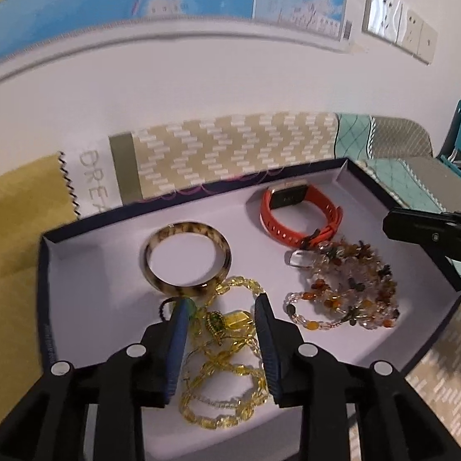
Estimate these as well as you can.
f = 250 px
Is the orange watch on the right-hand or left-hand side of the shallow dark-rimmed box at (98,302) in this picture? Answer: Right.
Take the orange watch as the reference point: in the frame, is the shallow dark-rimmed box at (98,302) up or down from it? Answer: Down.
If the fingers spread to 5 cm, is the orange watch too wide for them? Write 1 for yes and 0 for no. Answer: 1
